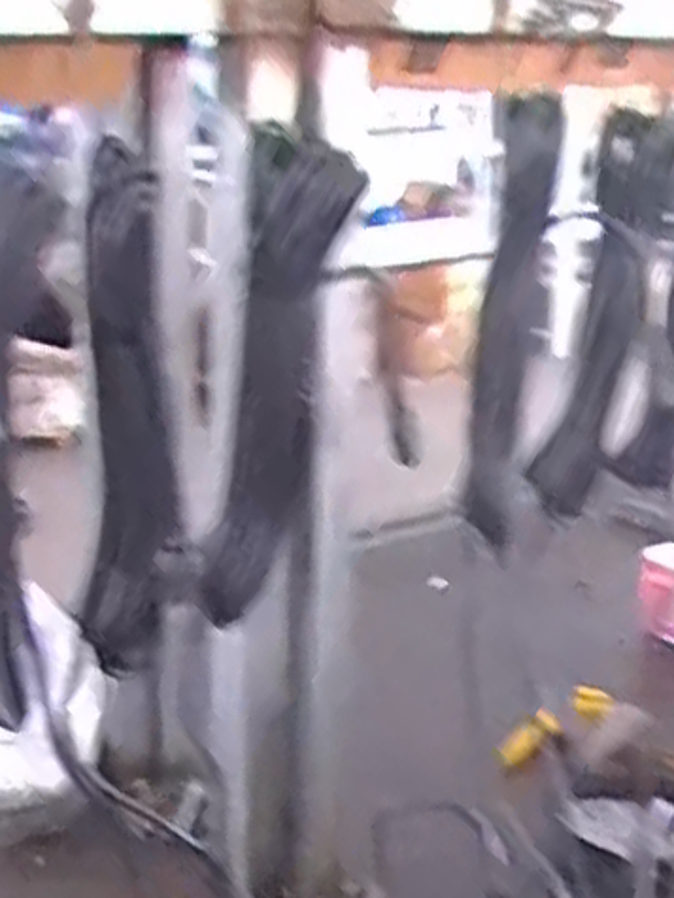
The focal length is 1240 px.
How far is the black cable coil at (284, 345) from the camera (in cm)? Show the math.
Edges: (284, 129), (224, 628)
Actual size ≈ 35.0 cm
Size in pixels = sqrt((284 - 224)^2 + (628 - 129)^2) = 503 px
Distance from the camera = focal length * actual size / size in pixels = 1240 * 35.0 / 503 = 86.3 cm
